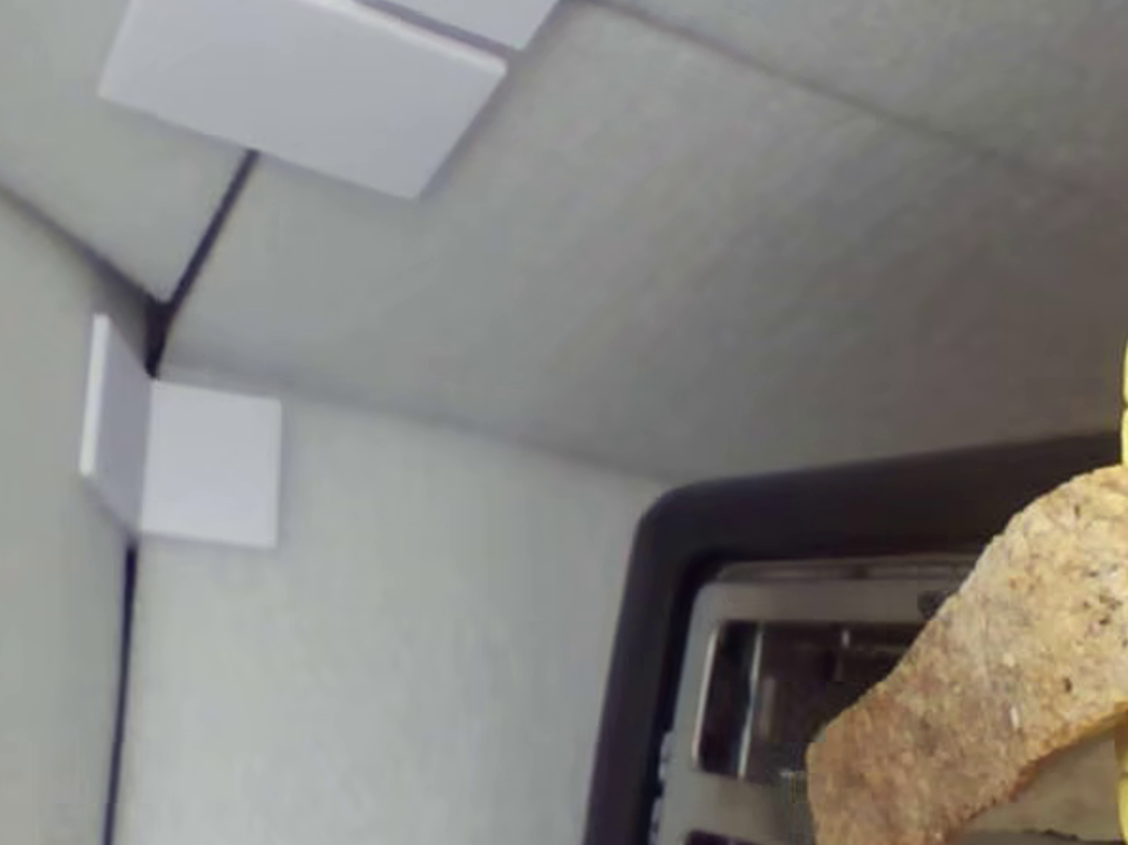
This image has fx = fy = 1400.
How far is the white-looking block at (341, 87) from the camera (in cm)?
46.4
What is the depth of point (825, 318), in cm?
59.0
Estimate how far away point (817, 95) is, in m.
0.478
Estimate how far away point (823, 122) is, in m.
0.490
